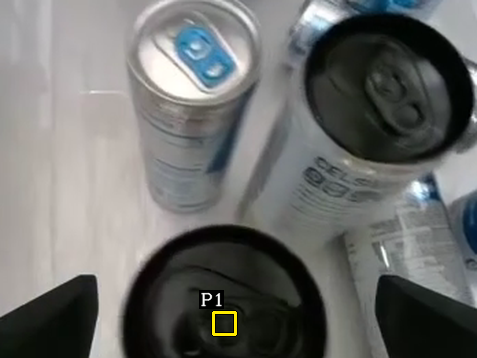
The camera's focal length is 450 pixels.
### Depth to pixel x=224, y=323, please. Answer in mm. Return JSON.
{"value_mm": 117}

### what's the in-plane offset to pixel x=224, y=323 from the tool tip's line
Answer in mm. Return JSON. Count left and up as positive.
{"left_mm": 2, "up_mm": -11}

